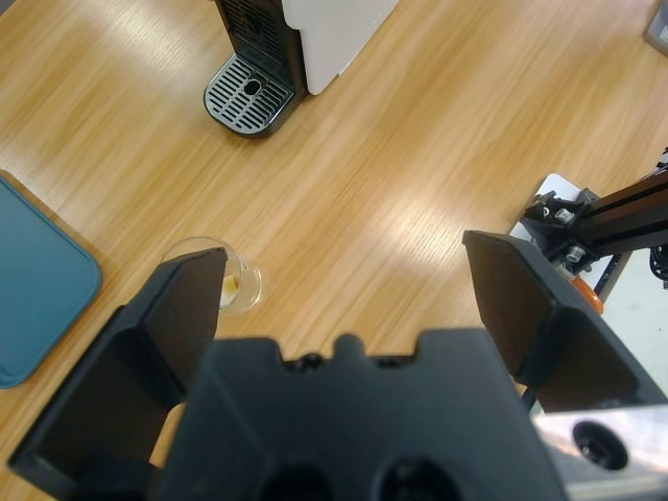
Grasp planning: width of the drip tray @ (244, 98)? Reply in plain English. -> The breadth of the drip tray @ (244, 98) is about 8.2 cm.
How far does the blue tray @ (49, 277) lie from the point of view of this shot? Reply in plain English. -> The depth of the blue tray @ (49, 277) is 33.2 cm.
